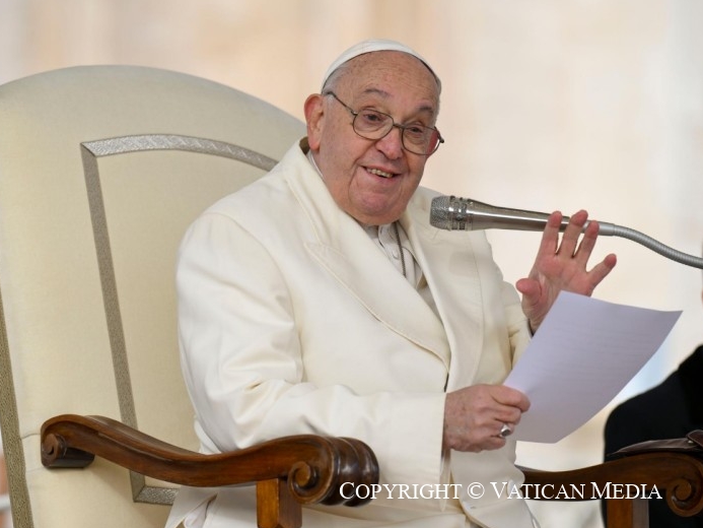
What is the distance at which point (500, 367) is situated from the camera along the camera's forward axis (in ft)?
17.1

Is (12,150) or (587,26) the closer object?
(12,150)

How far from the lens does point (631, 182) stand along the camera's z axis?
9.68 metres

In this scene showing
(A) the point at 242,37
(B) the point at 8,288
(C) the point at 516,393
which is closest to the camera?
(C) the point at 516,393

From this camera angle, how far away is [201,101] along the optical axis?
582cm

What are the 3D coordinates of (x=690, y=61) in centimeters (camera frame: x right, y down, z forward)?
(142, -85, 969)

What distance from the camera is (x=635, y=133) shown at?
9677mm

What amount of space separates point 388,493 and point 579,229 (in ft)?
2.60

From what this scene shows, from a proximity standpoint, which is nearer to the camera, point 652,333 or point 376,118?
point 652,333

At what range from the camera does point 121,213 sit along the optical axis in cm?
530

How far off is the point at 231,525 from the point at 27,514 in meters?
0.51

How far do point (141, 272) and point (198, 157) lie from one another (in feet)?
1.61

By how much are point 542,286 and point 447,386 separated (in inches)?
12.2

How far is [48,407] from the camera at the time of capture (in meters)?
4.79

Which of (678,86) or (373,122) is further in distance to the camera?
(678,86)

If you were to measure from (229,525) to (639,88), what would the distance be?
18.4 ft

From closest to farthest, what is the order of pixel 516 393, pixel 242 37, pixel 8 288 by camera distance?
pixel 516 393 → pixel 8 288 → pixel 242 37

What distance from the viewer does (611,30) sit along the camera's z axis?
32.1 ft

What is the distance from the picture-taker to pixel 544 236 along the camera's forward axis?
4.69m

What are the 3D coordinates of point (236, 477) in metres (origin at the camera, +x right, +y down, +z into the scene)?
(-0.20, 0.36, 3.93)

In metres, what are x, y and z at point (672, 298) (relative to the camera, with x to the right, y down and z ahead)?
(1.32, 0.14, 9.50)

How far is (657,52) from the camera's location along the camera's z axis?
31.8 feet

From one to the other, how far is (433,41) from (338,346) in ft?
17.2
